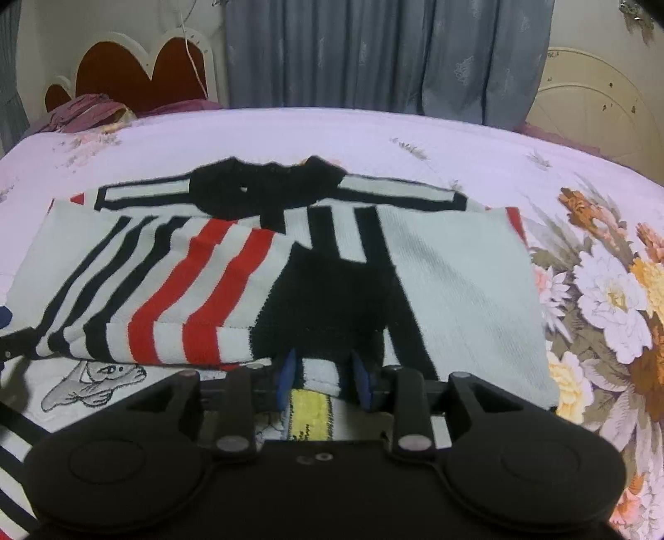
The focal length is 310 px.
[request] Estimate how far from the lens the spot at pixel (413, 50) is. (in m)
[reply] Seen from the camera, the spot at pixel (413, 50) lies at a depth of 1.023 meters.
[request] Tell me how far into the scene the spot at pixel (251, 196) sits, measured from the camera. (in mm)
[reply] From where the picture was taken, the spot at pixel (251, 196) is about 261 millimeters away.
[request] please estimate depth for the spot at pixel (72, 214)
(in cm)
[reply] The range from the camera to the spot at pixel (72, 214) is 25.2 centimeters.
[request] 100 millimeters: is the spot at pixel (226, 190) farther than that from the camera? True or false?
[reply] True
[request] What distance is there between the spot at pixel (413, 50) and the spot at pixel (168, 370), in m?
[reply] The distance separating the spot at pixel (413, 50) and the spot at pixel (168, 370) is roughly 1.453 meters.
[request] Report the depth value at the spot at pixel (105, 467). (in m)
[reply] Looking through the camera, the spot at pixel (105, 467) is about 0.040 meters away.
